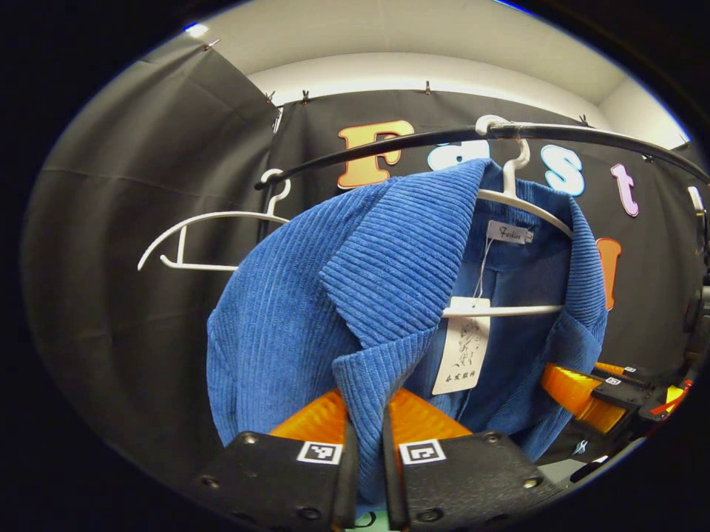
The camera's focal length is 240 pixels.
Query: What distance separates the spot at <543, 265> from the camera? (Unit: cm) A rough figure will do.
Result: about 17 cm
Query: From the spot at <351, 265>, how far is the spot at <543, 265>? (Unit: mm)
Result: about 191 mm
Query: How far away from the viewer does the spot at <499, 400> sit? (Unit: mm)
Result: about 177 mm
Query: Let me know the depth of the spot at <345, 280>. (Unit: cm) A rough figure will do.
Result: about 11 cm
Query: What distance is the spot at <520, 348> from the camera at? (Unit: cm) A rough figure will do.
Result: about 18 cm
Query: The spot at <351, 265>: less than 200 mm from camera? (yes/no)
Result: yes
